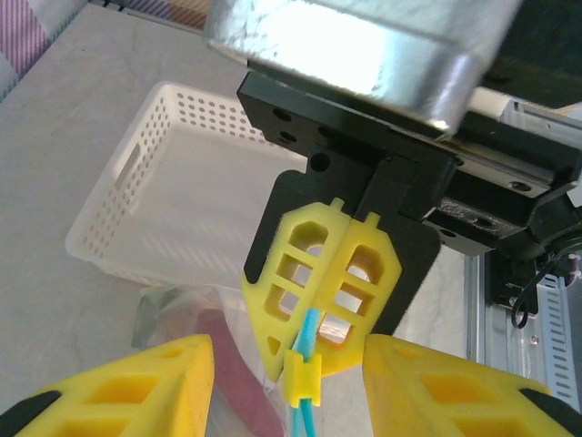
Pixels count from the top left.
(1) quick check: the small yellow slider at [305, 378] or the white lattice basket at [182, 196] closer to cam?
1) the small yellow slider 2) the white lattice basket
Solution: 1) the small yellow slider
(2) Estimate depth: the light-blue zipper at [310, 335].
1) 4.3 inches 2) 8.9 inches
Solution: 1) 4.3 inches
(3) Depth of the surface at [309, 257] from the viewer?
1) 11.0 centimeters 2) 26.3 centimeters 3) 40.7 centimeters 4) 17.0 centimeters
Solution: 1) 11.0 centimeters
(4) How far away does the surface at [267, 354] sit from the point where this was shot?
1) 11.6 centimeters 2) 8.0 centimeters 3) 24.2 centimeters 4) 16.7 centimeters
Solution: 1) 11.6 centimeters
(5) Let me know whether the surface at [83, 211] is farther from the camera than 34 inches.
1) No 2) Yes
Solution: 1) No
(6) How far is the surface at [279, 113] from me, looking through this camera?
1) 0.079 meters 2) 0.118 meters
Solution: 2) 0.118 meters
